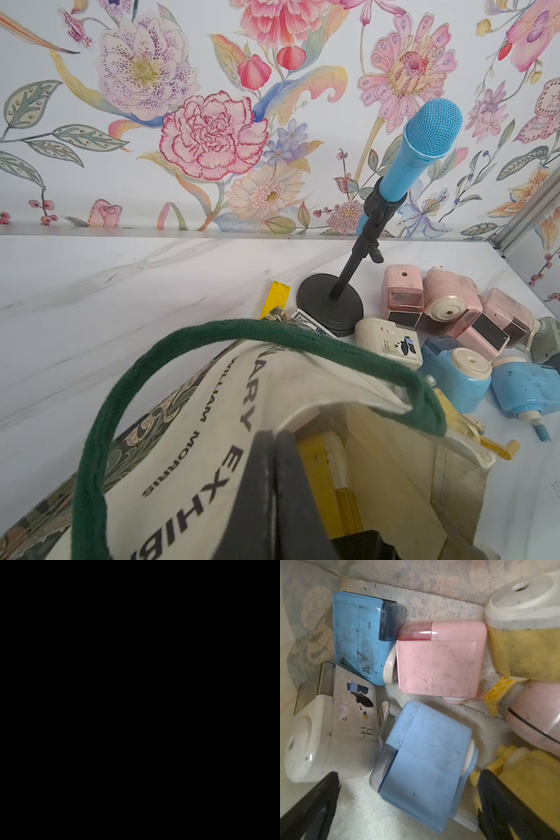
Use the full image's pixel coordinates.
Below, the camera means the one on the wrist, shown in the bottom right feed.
So how far away from us is the cream sharpener at pixel column 333, row 734 in this picture?
Measured from the camera, the cream sharpener at pixel column 333, row 734 is 11 centimetres away.
So how far away from us is the light blue sharpener at pixel column 425, row 754 in this picture?
Measured from the camera, the light blue sharpener at pixel column 425, row 754 is 13 centimetres away.
So how far away from us is the pink sharpener at pixel column 440, row 661 in this picture?
Measured from the camera, the pink sharpener at pixel column 440, row 661 is 14 centimetres away.
So how far away from us is the spot at column 422, row 709 in this picture?
Measured from the camera, the spot at column 422, row 709 is 14 centimetres away.
So how far away from us is the spot at column 361, row 760 in this picture?
Measured from the camera, the spot at column 361, row 760 is 12 centimetres away.
So how far away from us is the spot at column 540, row 698 in this picture?
Measured from the camera, the spot at column 540, row 698 is 14 centimetres away.
Depth estimate for the spot at column 467, row 826, please.
The depth of the spot at column 467, row 826 is 14 centimetres.
